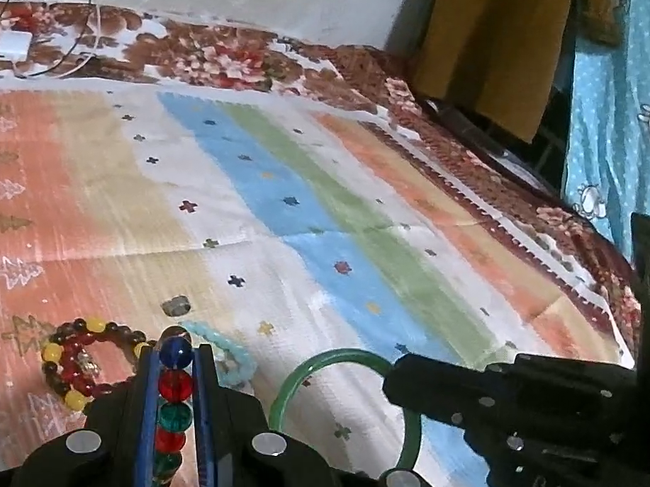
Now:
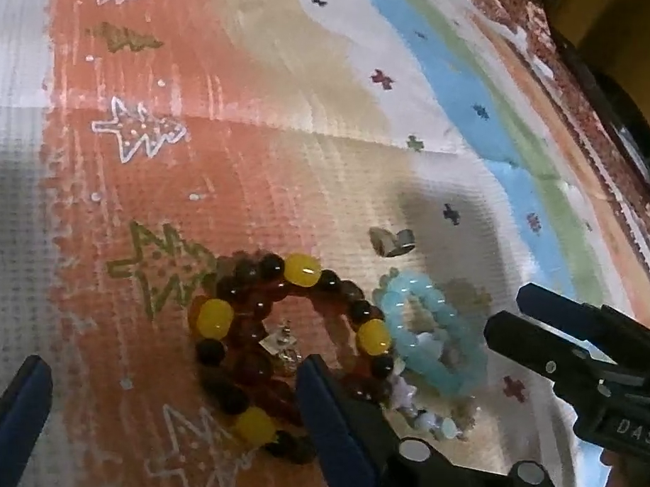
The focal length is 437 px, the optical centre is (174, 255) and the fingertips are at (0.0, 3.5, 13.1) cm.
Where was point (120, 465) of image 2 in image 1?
[6, 416]
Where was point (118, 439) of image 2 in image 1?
[5, 407]
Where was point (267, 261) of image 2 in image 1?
[76, 322]
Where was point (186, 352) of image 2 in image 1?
[39, 369]
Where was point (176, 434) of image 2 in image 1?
[34, 404]
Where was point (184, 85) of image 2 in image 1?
[42, 244]
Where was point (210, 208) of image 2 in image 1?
[54, 305]
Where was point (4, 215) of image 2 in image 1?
out of view
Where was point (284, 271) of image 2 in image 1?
[86, 325]
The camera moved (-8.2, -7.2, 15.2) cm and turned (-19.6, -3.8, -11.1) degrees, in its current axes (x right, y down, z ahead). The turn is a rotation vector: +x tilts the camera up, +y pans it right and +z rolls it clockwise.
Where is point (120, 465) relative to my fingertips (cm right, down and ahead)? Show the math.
In image 1: (6, 416)
Lens distortion: large, but it has little effect on this depth
With the camera's turn undone = (6, 416) rotated by (19.6, 3.8, 11.1) degrees = (34, 229)
Disparity in y = 229 - 465 = -236 px
Pixels from centre = 229 - 255 = -26 px
Depth = (focal length * move down - pixels from centre * move ahead) / disparity = (437 * (-7.2) - (-26) * 15.2) / (-236) = (-3146.4 - (-395.2)) / (-236) = -2751.2 / (-236) = 11.7 cm
Right of the camera ~ -1.6 cm
Down from the camera ~ 6.2 cm
Offset = (right, down, depth) - fingertips = (-1.6, 6.2, 11.7) - (0.0, 3.5, 13.1) = (-1.6, 2.7, -1.4) cm
Between the fingers? no
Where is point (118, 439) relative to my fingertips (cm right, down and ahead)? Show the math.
In image 1: (5, 407)
Lens distortion: large, but it has little effect on this depth
With the camera's turn undone = (5, 407) rotated by (19.6, 3.8, 11.1) degrees = (34, 221)
Disparity in y = 221 - 439 = -218 px
Pixels from centre = 221 - 255 = -34 px
Depth = (focal length * move down - pixels from centre * move ahead) / disparity = (437 * (-7.2) - (-34) * 15.2) / (-218) = (-3146.4 - (-516.8)) / (-218) = -2629.6 / (-218) = 12.1 cm
Right of the camera ~ -1.7 cm
Down from the camera ~ 5.5 cm
Offset = (right, down, depth) - fingertips = (-1.7, 5.5, 12.1) - (0.0, 3.5, 13.1) = (-1.7, 2.0, -1.0) cm
Between the fingers? maybe
